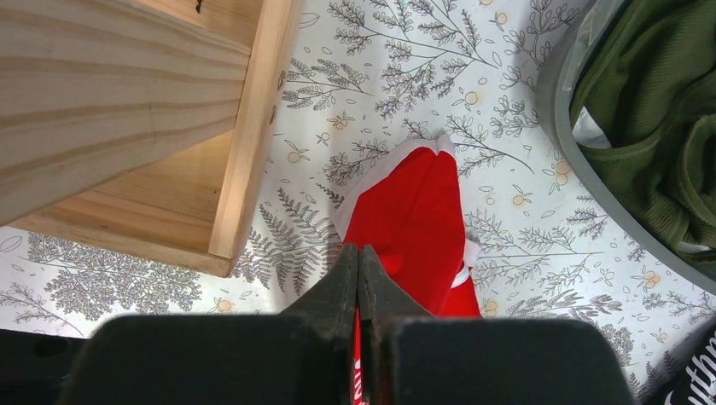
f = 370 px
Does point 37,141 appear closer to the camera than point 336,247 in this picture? Yes
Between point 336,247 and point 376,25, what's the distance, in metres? 0.165
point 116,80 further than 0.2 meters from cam No
